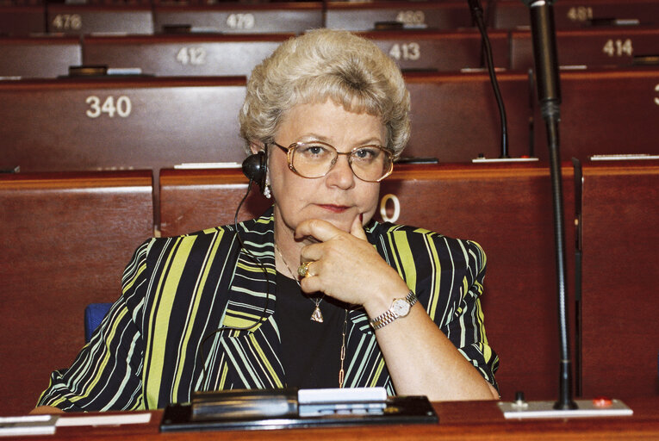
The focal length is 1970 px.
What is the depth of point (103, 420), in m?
1.997
